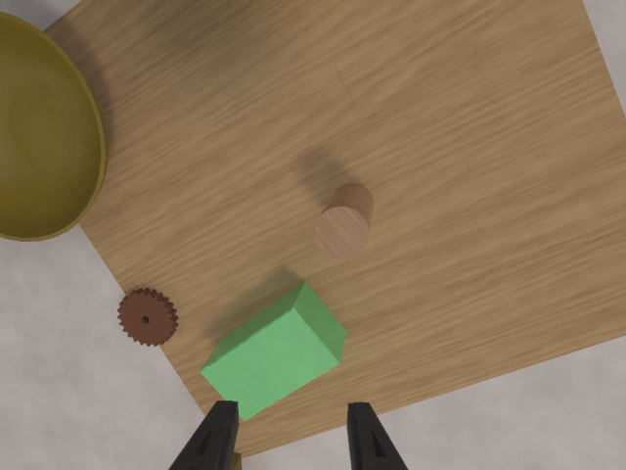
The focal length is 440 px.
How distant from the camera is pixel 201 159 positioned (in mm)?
328

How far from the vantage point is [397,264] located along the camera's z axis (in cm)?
32.7

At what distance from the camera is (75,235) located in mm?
369

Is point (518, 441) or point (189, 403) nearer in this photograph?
point (518, 441)

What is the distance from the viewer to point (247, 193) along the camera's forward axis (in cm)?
33.0

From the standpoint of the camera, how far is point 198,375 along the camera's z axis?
38.9 centimetres

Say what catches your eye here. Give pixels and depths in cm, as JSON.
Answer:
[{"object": "gear", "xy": [148, 316], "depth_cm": 36.8}, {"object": "bowl", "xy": [46, 136], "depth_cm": 34.0}, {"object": "block", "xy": [276, 352], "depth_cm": 31.3}]

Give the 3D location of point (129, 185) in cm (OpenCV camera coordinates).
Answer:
(-14.2, -3.8, 34.5)

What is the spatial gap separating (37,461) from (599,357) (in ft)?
1.745

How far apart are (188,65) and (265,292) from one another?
17.6 centimetres

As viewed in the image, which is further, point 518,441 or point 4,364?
point 4,364

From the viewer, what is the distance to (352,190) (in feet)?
0.956

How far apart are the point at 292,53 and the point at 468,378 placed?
10.71 inches

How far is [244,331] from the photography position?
340mm

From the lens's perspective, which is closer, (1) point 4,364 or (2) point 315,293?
(2) point 315,293

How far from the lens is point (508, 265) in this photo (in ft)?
1.026

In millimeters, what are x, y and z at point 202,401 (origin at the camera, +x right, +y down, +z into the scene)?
(-98, 149, 397)

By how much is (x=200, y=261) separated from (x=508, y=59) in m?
0.260
